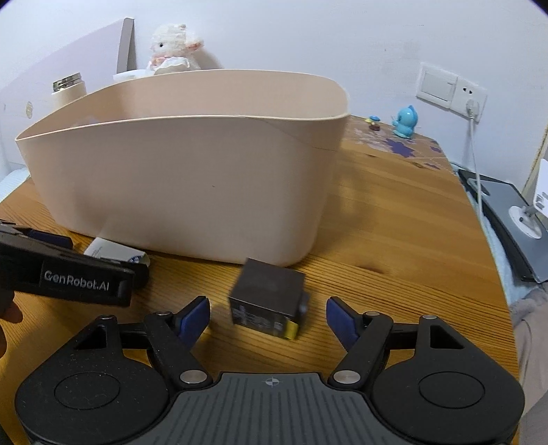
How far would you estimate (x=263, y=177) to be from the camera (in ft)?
0.423

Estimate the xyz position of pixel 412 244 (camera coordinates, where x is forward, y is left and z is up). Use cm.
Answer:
(22.9, -13.6, -1.9)

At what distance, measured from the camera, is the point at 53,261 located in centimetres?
9.2

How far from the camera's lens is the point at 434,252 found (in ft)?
0.724

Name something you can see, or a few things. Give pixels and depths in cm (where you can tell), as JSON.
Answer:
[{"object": "grey stand", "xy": [510, 220]}, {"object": "dark cube-shaped box", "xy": [268, 296], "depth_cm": 12.7}]

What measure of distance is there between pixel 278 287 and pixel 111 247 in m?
0.157

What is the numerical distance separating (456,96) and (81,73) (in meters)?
1.094

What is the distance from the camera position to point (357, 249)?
22.0 centimetres

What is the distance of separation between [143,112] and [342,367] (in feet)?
1.206

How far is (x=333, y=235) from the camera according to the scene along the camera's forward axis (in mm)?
232

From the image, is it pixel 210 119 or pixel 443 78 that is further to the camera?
pixel 443 78

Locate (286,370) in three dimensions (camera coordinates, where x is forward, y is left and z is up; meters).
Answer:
(0.137, -0.008, -0.088)

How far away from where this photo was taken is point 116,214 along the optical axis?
168mm

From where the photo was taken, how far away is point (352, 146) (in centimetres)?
40.4

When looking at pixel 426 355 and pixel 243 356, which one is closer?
pixel 426 355

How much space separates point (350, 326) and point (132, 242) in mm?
181

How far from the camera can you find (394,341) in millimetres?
82

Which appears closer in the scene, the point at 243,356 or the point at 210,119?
the point at 210,119
